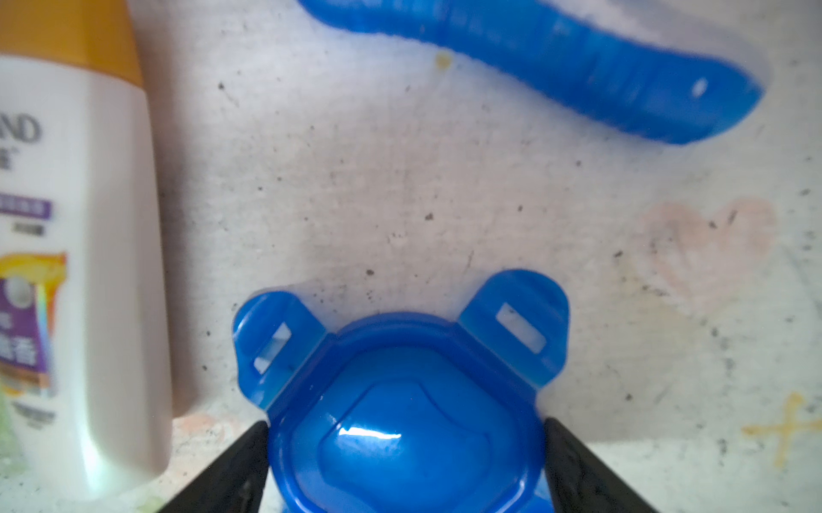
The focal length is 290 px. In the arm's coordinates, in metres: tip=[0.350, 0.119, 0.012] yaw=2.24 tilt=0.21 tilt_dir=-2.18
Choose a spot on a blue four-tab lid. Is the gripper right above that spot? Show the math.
Blue four-tab lid: at (400, 391)
Where the gripper would land: (405, 432)
Error right in the image ≈ -0.002 m
Error up in the image ≈ 0.020 m
Image right, in the arm's axes = (cos(yaw), sin(yaw)) = (cos(2.24), sin(2.24)) = (-0.620, 0.784)
Image up, in the arm's axes = (-sin(yaw), cos(yaw)) = (-0.784, -0.620)
Move = error right * image right + error up * image up = -0.002 * (-0.620, 0.784) + 0.020 * (-0.784, -0.620) = (-0.014, -0.014) m
New position = tip + move = (0.350, 0.119) + (-0.014, -0.014) = (0.336, 0.105) m
Distance to move = sqrt((-0.014)^2 + (-0.014)^2) = 0.01980 m
Lined up (within 0.02 m)? 0.01980 < 0.02, so yes
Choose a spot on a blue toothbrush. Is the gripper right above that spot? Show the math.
Blue toothbrush: at (556, 71)
Where the gripper would land: (405, 432)
Error right in the image ≈ 0.033 m
Error up in the image ≈ 0.096 m
Image right, in the arm's axes = (cos(yaw), sin(yaw)) = (cos(2.24), sin(2.24)) = (-0.620, 0.784)
Image up, in the arm's axes = (-sin(yaw), cos(yaw)) = (-0.784, -0.620)
Move = error right * image right + error up * image up = 0.033 * (-0.620, 0.784) + 0.096 * (-0.784, -0.620) = (-0.096, -0.034) m
New position = tip + move = (0.350, 0.119) + (-0.096, -0.034) = (0.254, 0.085) m
Distance to move = sqrt((-0.096)^2 + (-0.034)^2) = 0.102 m
Lined up (within 0.02 m)? 0.102 >= 0.02, so no
